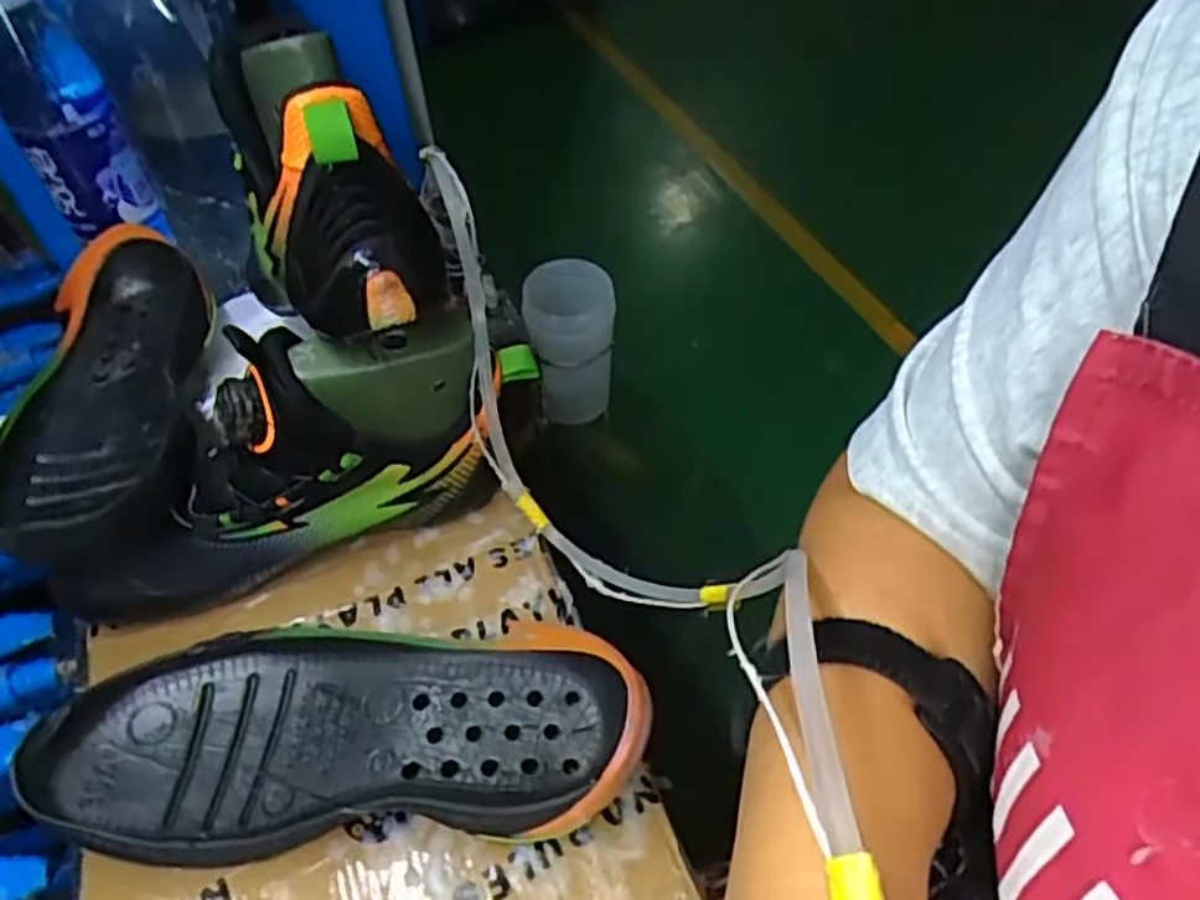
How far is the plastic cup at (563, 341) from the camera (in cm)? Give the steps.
Edges: (569, 258), (569, 425)
Physical size ~ 14.4 cm
Apparent size = 425 - 258 = 167 px
Focal length ~ 850 px
Depth = focal length * physical size / apparent size = 850 * 14.4 / 167 = 73.3 cm
